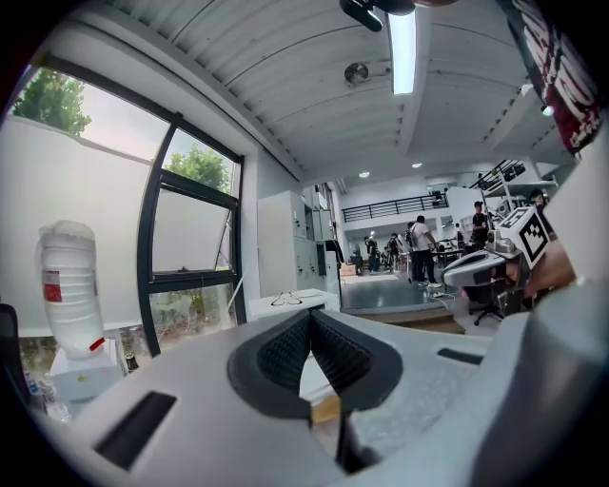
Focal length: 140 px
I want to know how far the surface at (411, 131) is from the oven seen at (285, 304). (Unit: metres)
2.47 m
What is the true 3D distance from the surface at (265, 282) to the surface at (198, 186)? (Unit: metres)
1.11 m
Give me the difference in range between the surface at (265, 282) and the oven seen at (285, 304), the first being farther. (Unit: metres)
0.72 m
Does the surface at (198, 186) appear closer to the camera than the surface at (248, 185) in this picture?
Yes
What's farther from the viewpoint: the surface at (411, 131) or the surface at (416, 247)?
The surface at (416, 247)
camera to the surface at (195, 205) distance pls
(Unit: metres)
1.16 m
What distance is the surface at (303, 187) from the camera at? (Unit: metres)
2.82 m
